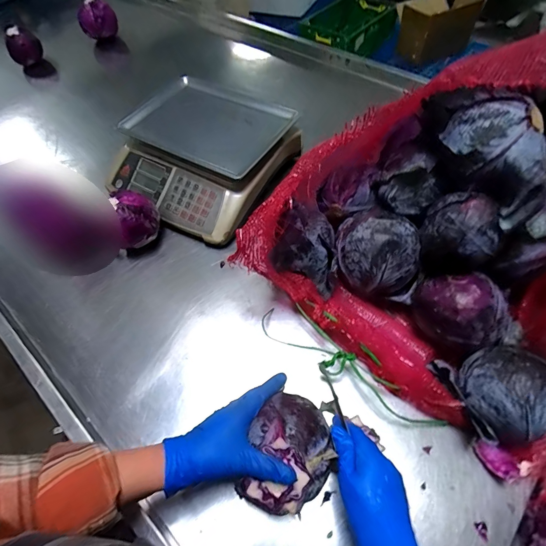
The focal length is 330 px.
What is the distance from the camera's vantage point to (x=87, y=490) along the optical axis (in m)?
0.294

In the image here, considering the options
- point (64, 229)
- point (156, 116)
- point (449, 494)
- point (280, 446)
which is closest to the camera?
point (280, 446)

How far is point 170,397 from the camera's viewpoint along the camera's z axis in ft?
1.651

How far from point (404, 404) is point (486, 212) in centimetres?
29.0

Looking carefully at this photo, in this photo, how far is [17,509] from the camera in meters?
0.272

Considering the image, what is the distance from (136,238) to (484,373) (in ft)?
1.966

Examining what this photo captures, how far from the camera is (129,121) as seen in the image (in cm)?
72.8

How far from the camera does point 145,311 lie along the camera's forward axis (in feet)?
1.940

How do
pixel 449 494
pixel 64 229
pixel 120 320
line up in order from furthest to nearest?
pixel 64 229 > pixel 120 320 > pixel 449 494

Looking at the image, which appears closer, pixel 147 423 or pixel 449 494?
pixel 449 494

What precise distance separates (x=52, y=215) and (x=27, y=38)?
1.959ft

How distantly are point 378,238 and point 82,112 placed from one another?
89.1 cm

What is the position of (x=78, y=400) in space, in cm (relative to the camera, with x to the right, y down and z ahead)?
(-29.8, 19.6, 50.1)

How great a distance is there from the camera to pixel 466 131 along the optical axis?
1.395 feet

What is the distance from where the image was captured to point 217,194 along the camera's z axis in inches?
25.10

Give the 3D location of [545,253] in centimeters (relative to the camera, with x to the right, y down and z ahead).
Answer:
(37.2, -2.7, 44.6)

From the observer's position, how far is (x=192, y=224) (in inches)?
25.76

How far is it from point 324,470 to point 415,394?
18.2 cm

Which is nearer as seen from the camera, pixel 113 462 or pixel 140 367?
pixel 113 462

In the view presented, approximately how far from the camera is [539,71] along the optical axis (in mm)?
403

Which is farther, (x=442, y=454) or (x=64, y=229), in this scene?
(x=64, y=229)

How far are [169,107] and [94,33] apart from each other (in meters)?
0.813

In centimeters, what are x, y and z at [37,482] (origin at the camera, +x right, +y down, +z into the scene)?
(-20.6, 18.3, 28.6)
